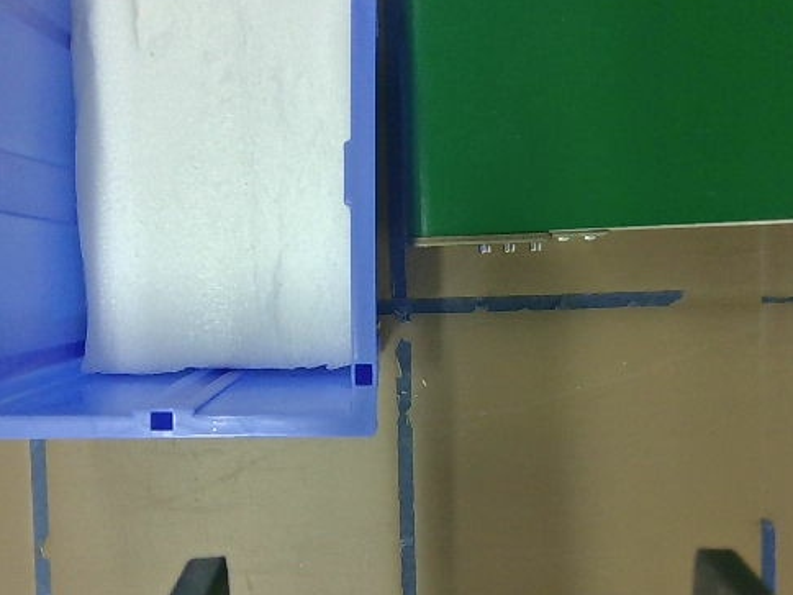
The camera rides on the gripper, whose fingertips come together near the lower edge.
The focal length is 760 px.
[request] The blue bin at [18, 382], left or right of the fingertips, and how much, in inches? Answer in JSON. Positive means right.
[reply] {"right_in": -8.3}
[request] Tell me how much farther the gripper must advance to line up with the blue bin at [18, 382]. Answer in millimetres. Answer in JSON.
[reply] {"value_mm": 234}
